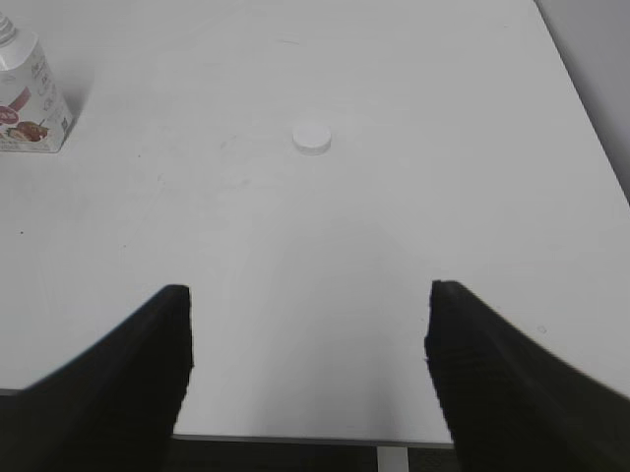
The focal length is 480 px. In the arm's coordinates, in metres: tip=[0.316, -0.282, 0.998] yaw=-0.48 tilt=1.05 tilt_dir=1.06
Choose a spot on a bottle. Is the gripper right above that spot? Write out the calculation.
Bottle: pixel (35, 117)
Going straight down, the gripper lands at: (289, 470)
Offset right in the picture ≈ -0.225 m
Offset up in the picture ≈ 0.273 m
Picture right, in the arm's axes = (cos(yaw), sin(yaw)) = (cos(-0.48), sin(-0.48)) = (0.887, -0.462)
Picture up, in the arm's axes = (-sin(yaw), cos(yaw)) = (0.462, 0.887)
Move = offset right × picture right + offset up × picture up = -0.225 × (0.887, -0.462) + 0.273 × (0.462, 0.887) = (-0.073, 0.346) m
Goal = tip + move = (0.316, -0.282) + (-0.073, 0.346) = (0.243, 0.064) m
Length of the move = √((-0.073)² + 0.346²) = 0.354 m
Lined up (within 0.02 m)? 0.354 ≥ 0.02, so no
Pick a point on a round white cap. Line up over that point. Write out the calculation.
Round white cap: pixel (311, 137)
Going straight down, the gripper lands at: (289, 470)
Offset right in the picture ≈ 0.019 m
Offset up in the picture ≈ 0.297 m
Picture right, in the arm's axes = (cos(yaw), sin(yaw)) = (cos(-0.48), sin(-0.48)) = (0.887, -0.462)
Picture up, in the arm's axes = (-sin(yaw), cos(yaw)) = (0.462, 0.887)
Move = offset right × picture right + offset up × picture up = 0.019 × (0.887, -0.462) + 0.297 × (0.462, 0.887) = (0.154, 0.255) m
Goal = tip + move = (0.316, -0.282) + (0.154, 0.255) = (0.470, -0.027) m
Length of the move = √(0.154² + 0.255²) = 0.298 m
Lined up already (within 0.02 m)? 0.298 ≥ 0.02, so no
